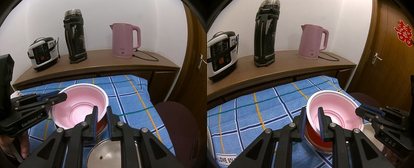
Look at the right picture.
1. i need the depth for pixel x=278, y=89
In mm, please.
about 272 mm
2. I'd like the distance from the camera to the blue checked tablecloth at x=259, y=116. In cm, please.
about 17.2 cm
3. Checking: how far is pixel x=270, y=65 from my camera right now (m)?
about 0.327 m
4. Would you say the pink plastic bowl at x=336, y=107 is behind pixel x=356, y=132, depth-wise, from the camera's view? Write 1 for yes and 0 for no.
1
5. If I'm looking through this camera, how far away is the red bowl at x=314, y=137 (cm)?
about 9.9 cm
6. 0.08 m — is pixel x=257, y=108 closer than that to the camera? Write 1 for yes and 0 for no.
0
